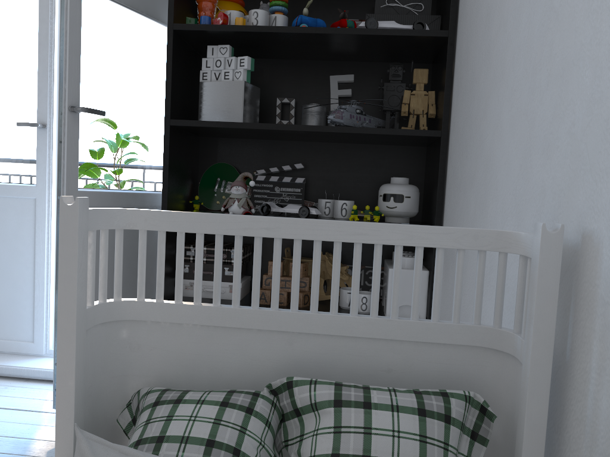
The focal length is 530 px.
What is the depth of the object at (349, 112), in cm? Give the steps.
Opposite edges: (302, 115), (384, 120)
Actual size ≈ 28.1 cm
Size in the image = √((384 - 302)² + (120 - 115)²) = 82 px
Depth = focal length × actual size / size in the image = 530 × 28.1 / 82 = 181.6 cm
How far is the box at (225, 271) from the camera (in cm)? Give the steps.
Opposite edges: (183, 272), (247, 275)
Actual size ≈ 23.3 cm
Size in the image = √((247 - 183)² + (275 - 272)²) = 64 px
Depth = focal length × actual size / size in the image = 530 × 23.3 / 64 = 193.0 cm
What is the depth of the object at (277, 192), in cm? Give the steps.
Opposite edges: (248, 191), (304, 191)
Actual size ≈ 20.8 cm
Size in the image = 304 - 248 = 56 px
Depth = focal length × actual size / size in the image = 530 × 20.8 / 56 = 196.9 cm
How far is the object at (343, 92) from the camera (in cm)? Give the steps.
Opposite edges: (333, 75), (333, 110)
Actual size ≈ 13.1 cm
Size in the image = 110 - 75 = 35 px
Depth = focal length × actual size / size in the image = 530 × 13.1 / 35 = 198.4 cm
